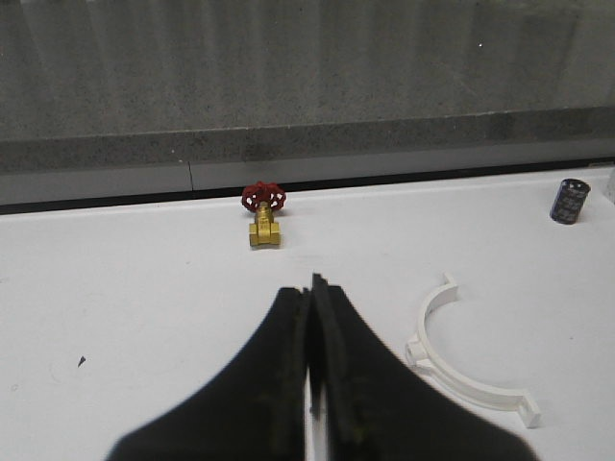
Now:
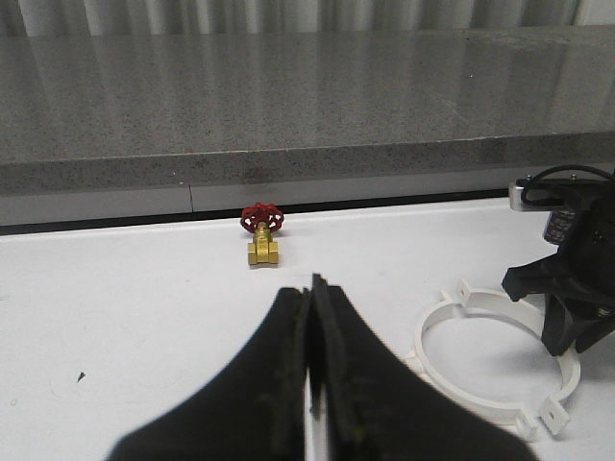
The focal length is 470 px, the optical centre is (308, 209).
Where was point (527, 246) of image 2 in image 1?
[533, 226]
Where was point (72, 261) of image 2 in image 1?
[71, 241]
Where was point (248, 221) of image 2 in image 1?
[249, 200]
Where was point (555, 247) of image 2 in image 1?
[563, 227]
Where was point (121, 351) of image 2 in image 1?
[122, 335]
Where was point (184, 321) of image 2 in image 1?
[185, 303]
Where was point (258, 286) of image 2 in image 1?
[259, 268]
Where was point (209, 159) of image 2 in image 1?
[209, 137]
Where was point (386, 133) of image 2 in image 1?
[391, 109]
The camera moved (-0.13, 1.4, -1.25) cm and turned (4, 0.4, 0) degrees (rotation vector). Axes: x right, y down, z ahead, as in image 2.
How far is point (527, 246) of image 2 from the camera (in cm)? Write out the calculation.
In image 1: (533, 226)
Lens distortion: small
With the camera's turn undone = (533, 226) rotated by (-4, -0.4, 0) degrees = (530, 259)
Shift in y = 259 - 246 = 13 px
Pixels from centre = 259 - 209 = 50 px
Depth = (focal length * move down - pixels from centre * move ahead) / shift = (470 * 1.4 - 50 * (-1.25)) / 13 = (658 - (-62.5)) / 13 = 720.5 / 13 = 55.4 cm
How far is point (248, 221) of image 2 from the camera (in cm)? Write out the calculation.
In image 1: (249, 200)
Lens distortion: small
With the camera's turn undone = (249, 200) rotated by (-4, -0.4, 0) degrees = (246, 233)
Shift in y = 233 - 221 = 12 px
Pixels from centre = 233 - 209 = 24 px
Depth = (focal length * move down - pixels from centre * move ahead) / shift = (470 * 1.4 - 24 * (-1.25)) / 12 = (658 - (-30)) / 12 = 688 / 12 = 57.3 cm
